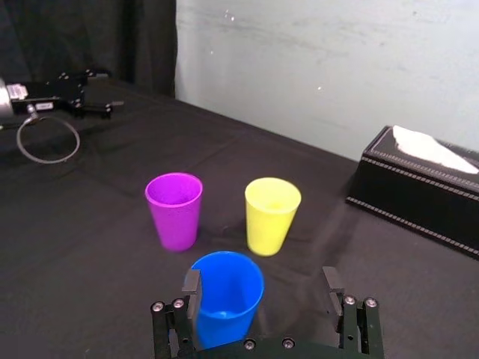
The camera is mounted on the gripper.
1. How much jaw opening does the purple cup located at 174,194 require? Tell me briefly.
That'd be about 0.054m.
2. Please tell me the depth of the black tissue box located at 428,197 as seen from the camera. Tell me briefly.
Close to 0.389m.
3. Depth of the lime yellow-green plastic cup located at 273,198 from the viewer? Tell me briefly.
I'd say 0.372m.
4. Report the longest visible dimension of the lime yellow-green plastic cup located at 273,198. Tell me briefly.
Estimated 0.095m.
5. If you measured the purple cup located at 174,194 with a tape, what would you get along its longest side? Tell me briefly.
Roughly 0.095m.
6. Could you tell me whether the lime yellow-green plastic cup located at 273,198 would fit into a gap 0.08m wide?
Yes.
